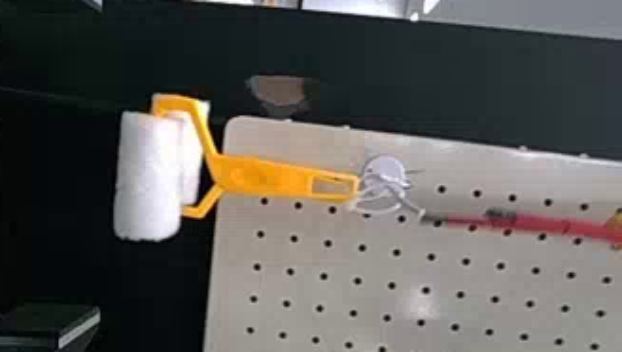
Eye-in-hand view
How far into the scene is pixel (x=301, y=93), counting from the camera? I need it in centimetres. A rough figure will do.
about 38 cm
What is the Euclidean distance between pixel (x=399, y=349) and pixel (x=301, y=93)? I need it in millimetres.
about 242 mm
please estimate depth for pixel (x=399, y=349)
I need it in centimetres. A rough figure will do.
about 36 cm
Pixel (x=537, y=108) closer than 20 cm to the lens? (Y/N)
N
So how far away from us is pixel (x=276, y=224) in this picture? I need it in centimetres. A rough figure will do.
about 35 cm
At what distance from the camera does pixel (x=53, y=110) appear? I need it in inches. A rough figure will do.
about 16 in
